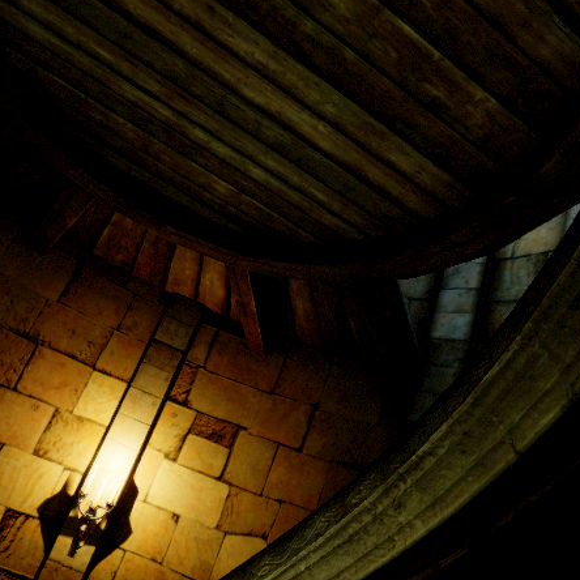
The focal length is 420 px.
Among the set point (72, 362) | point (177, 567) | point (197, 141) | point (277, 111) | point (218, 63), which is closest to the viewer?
point (218, 63)

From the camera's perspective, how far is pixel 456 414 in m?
2.04

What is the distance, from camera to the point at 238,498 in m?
5.03

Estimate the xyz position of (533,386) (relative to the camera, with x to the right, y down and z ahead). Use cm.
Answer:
(105, 44, 194)

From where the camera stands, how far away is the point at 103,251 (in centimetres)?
556

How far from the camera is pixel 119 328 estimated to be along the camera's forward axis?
18.5 ft

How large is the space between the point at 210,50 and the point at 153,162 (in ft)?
3.69

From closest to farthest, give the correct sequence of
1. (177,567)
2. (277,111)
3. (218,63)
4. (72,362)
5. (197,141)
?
(218,63), (277,111), (197,141), (177,567), (72,362)

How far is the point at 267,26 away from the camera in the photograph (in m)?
2.06

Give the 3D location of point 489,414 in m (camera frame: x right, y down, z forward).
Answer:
(0.91, 0.59, 2.00)

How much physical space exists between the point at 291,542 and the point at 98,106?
301 cm

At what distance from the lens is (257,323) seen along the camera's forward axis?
15.8 feet

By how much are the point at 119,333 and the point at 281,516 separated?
128 inches

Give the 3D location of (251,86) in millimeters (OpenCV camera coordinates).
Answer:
(-222, -1059, 2355)

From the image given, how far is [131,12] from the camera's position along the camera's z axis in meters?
2.19

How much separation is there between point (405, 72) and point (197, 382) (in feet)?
15.2

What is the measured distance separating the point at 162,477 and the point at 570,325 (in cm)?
484

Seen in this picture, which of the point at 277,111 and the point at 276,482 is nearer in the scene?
the point at 277,111

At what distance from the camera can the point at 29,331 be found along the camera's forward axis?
16.4ft

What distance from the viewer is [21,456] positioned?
15.1ft

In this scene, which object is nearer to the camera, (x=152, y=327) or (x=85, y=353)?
(x=85, y=353)

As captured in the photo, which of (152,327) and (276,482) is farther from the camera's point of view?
(152,327)

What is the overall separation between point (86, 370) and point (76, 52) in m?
3.99
